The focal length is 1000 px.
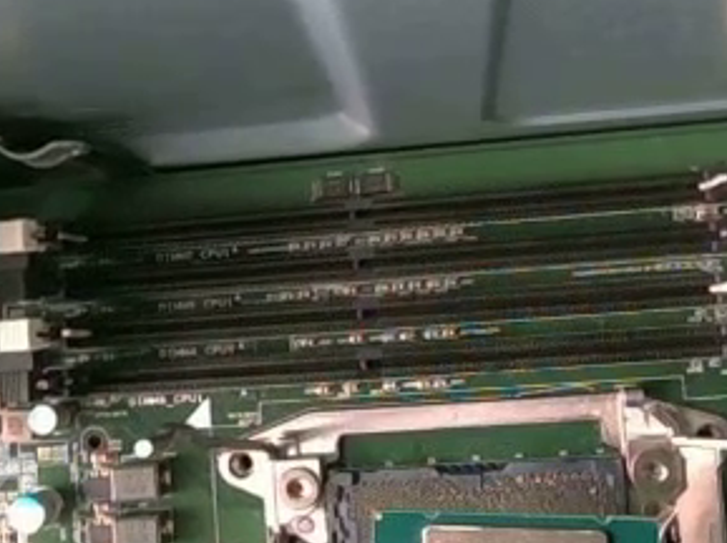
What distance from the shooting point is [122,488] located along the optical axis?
7.95 inches

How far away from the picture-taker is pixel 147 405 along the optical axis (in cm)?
20.9

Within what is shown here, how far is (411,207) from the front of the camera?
0.676ft

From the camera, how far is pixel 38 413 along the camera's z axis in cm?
20.5

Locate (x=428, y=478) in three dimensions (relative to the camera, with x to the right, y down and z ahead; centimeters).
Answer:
(1.3, 4.1, 20.0)

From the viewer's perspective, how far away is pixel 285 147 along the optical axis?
0.676ft

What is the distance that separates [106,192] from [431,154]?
7.0cm

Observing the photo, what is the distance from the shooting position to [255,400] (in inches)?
8.15

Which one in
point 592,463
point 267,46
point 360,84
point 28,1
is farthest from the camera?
point 592,463

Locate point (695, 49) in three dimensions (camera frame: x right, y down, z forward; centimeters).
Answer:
(5.2, -3.5, 15.8)

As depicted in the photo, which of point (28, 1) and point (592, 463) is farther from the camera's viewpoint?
point (592, 463)

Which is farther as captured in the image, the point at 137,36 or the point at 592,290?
the point at 592,290

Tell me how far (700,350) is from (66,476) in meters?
0.133

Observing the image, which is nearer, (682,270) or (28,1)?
(28,1)

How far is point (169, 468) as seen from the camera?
20.7 cm

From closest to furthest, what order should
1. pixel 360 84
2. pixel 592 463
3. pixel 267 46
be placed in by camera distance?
pixel 267 46 < pixel 360 84 < pixel 592 463

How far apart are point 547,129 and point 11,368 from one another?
118 millimetres

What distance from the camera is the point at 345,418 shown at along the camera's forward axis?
0.668 ft

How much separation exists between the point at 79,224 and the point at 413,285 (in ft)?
0.239

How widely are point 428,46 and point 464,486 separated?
0.093 metres

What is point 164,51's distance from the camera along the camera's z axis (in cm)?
14.3

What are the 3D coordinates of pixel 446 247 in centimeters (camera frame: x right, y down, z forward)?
(1.7, -0.5, 20.4)

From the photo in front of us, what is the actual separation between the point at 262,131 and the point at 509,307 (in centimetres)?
6.1
